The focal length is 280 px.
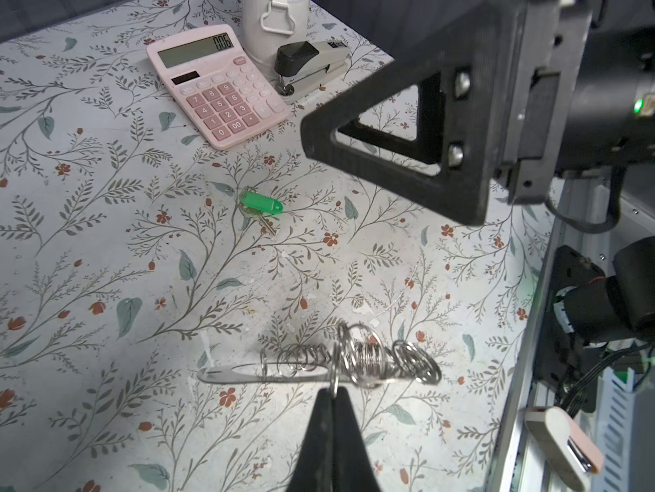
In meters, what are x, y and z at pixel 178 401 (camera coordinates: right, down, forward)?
(-0.124, 0.121, 0.232)

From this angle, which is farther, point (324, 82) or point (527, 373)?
point (324, 82)

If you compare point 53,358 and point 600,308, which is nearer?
point 53,358

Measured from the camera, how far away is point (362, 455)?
6.6 cm

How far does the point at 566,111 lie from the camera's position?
9.9 centimetres

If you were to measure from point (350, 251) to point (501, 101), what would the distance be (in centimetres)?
24.4

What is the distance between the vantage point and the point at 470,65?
89 millimetres

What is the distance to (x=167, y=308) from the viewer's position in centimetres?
25.9

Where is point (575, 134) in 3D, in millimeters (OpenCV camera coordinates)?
(110, -46, 121)

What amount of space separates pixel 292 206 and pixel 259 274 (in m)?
0.09

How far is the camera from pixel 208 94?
1.140 feet

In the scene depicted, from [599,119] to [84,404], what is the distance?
1.193 feet

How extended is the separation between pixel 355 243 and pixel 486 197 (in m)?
0.23

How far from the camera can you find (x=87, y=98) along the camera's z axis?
13.17 inches

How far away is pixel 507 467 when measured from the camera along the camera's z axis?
0.868ft

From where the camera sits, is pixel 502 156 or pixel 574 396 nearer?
pixel 502 156

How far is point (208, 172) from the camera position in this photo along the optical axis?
32.8cm
